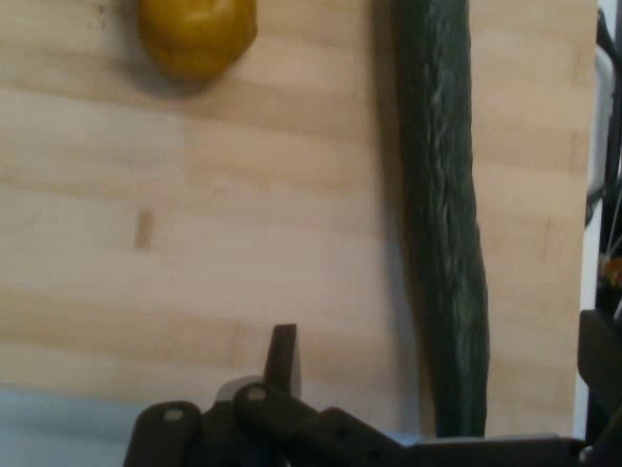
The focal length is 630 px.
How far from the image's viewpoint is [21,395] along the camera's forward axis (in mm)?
304

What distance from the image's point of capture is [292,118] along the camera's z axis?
12.88 inches

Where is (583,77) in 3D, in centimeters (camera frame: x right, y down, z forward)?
(14.7, -8.4, 34.3)

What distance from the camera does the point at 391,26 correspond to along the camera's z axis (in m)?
0.335

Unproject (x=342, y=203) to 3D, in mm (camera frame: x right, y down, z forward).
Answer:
(16, -16, 324)

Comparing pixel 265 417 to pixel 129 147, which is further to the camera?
pixel 129 147

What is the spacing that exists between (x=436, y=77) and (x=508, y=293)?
0.116 meters

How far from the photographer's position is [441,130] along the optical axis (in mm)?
297

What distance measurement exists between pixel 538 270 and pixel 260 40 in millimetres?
187

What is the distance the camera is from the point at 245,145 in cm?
32.3

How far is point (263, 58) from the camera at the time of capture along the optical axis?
0.330 meters

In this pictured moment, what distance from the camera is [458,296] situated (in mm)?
293

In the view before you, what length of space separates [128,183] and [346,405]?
0.154 metres

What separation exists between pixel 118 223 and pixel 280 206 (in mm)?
80

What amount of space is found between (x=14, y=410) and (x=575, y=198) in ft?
0.979

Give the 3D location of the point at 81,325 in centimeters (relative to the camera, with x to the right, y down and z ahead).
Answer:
(-11.0, 4.4, 30.7)

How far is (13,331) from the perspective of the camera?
0.305 m

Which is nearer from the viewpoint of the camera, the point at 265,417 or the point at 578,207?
the point at 265,417

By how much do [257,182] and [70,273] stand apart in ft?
0.329

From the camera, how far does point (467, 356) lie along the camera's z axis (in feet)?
0.963

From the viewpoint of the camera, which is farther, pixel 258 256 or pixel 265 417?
pixel 258 256
